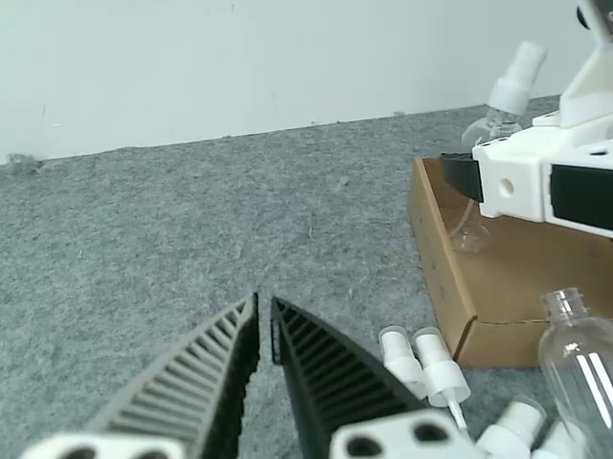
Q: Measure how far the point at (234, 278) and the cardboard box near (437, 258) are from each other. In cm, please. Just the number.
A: 15.8
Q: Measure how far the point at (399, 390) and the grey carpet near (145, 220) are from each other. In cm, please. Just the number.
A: 35.5
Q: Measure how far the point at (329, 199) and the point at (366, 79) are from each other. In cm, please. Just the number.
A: 20.7
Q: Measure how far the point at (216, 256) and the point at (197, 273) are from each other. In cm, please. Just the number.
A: 2.1
